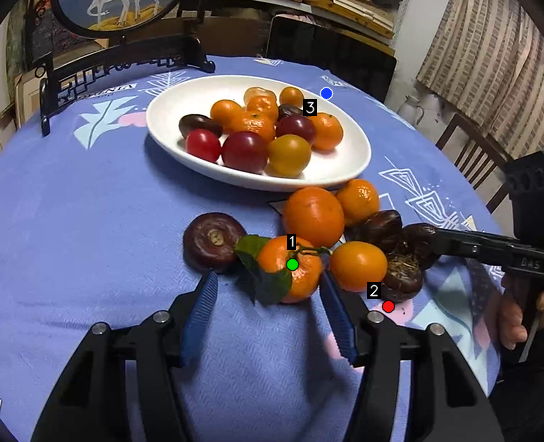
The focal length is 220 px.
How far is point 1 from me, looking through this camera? ~11.5 cm.
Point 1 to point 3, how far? ~44.6 cm.
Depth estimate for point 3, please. ~42.2 cm.
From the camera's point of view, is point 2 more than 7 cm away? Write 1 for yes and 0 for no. 1
